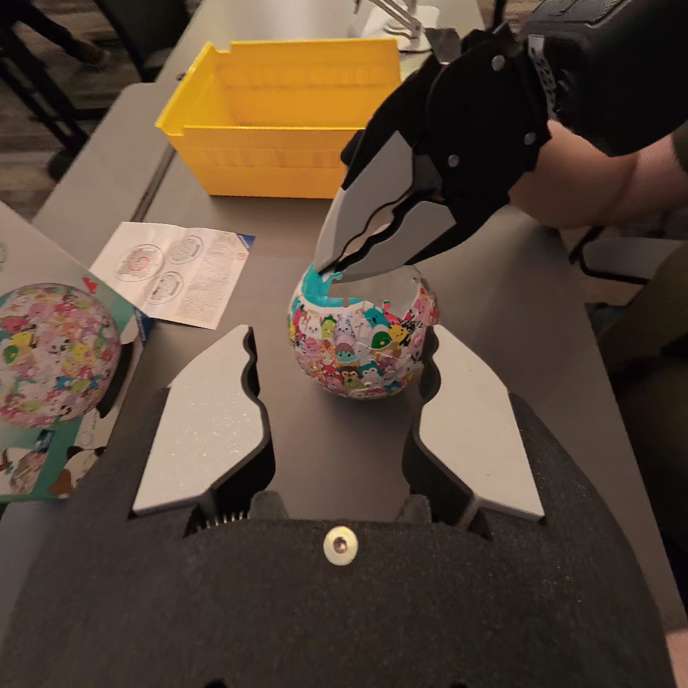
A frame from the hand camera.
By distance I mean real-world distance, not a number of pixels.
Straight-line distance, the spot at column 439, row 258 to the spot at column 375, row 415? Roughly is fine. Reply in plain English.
The distance is about 21 cm.

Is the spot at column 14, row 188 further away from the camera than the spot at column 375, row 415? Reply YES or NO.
YES

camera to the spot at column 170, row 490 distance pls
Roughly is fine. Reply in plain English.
6 cm or so.

